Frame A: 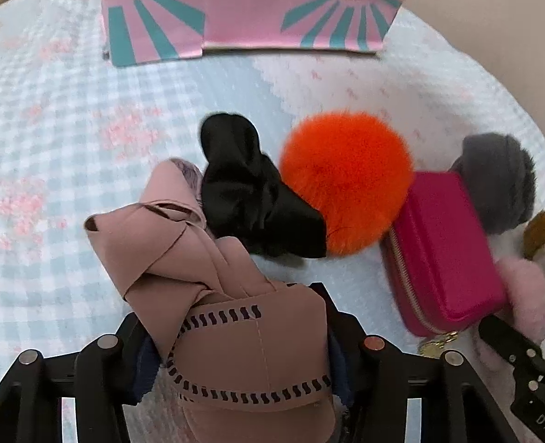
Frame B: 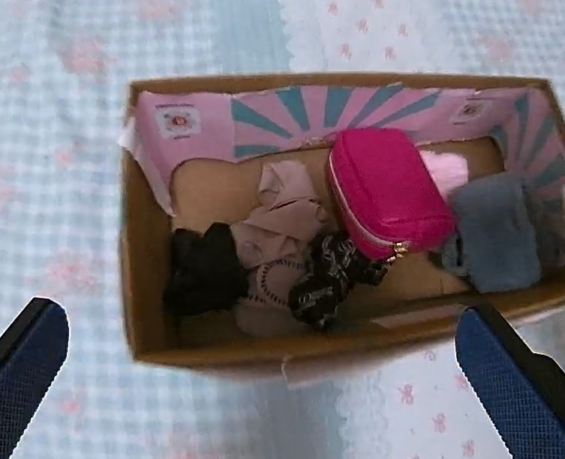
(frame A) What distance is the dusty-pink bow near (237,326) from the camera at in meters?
0.084
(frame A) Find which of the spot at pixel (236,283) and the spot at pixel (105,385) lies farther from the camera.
spot at pixel (236,283)
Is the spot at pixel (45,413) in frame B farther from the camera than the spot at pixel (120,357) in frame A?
yes
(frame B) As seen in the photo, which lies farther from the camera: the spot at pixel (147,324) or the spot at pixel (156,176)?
spot at pixel (156,176)
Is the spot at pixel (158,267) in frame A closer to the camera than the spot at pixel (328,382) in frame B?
yes
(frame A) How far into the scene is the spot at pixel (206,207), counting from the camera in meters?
0.117
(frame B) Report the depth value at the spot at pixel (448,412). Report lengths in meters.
0.339
